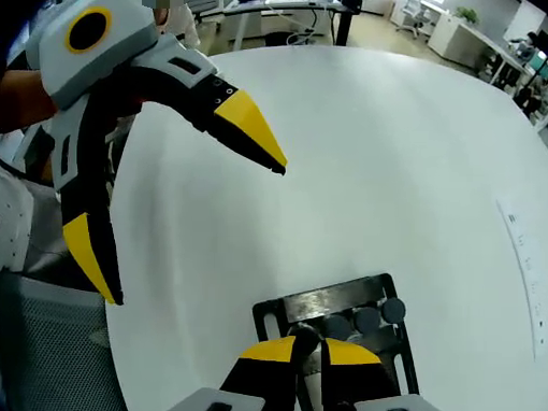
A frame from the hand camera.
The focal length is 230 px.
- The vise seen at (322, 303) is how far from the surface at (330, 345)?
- Roughly 6.8 cm
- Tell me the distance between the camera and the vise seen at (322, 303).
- Roughly 15.4 cm
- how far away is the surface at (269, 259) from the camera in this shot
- Roughly 21.7 cm
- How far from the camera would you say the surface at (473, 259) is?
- Roughly 20.0 cm
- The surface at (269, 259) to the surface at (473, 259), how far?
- Roughly 25.6 cm
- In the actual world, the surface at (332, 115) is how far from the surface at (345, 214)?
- Roughly 16.2 cm
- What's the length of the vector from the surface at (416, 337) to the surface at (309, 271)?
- Roughly 13.4 cm
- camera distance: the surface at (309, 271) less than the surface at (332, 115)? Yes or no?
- Yes
